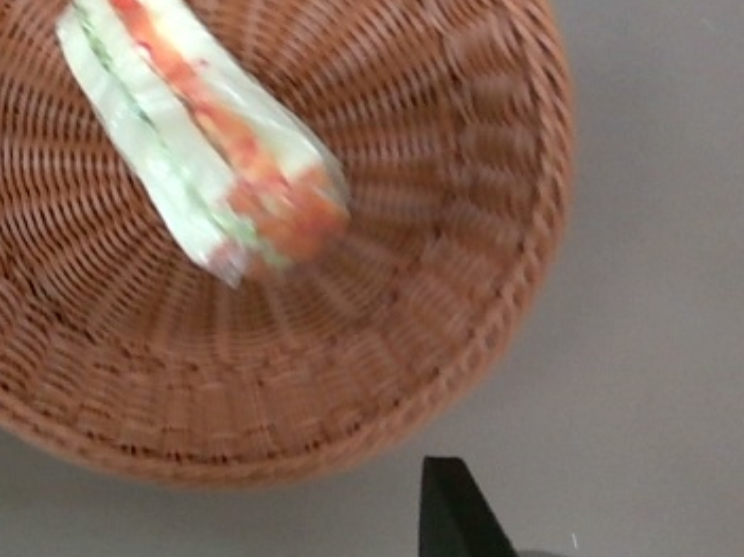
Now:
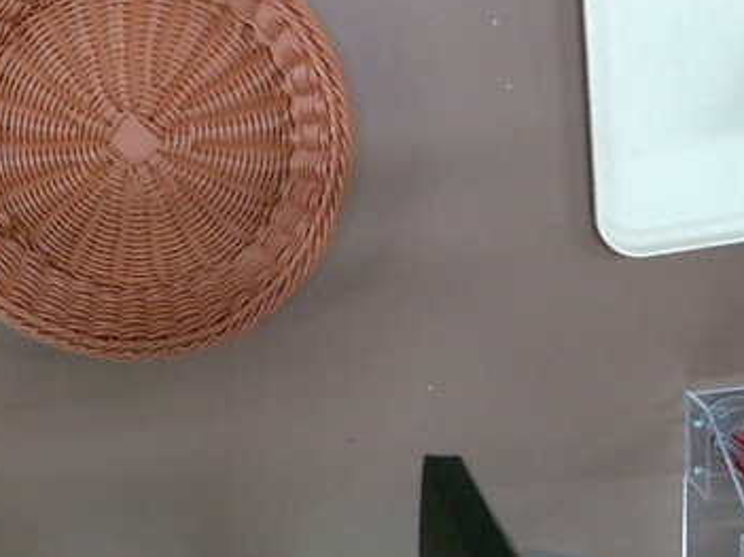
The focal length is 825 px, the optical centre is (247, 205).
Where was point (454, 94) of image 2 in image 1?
[707, 140]
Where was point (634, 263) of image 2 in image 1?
out of view
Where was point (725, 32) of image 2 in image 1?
out of view
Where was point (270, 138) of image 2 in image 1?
[420, 176]
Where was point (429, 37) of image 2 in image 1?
[689, 48]
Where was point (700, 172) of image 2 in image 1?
out of view
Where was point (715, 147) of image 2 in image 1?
out of view
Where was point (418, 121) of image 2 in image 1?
[643, 174]
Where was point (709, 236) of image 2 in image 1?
out of view
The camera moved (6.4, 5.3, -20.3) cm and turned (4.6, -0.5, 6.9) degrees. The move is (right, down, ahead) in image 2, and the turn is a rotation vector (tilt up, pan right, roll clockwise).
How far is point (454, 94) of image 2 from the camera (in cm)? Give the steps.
Match in image 1: (707, 140)
Lens distortion: small
With the camera's turn undone = (707, 140) rotated by (-4.6, 0.5, -6.9) degrees = (707, 151)
Parallax in x = 707 − 454 = 253 px
Pixels from centre = 707 − 247 = 460 px
Depth = (focal length × move right − pixels from centre × move ahead) / parallax = (825 × 6.4 − 460 × (-20.3)) / 253 = (5280 − (-9338)) / 253 = 14618 / 253 = 57.8 cm
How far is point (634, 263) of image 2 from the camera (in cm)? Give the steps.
Match in image 1: out of view, so can't triangulate
Estimated depth ≈ 60.3 cm
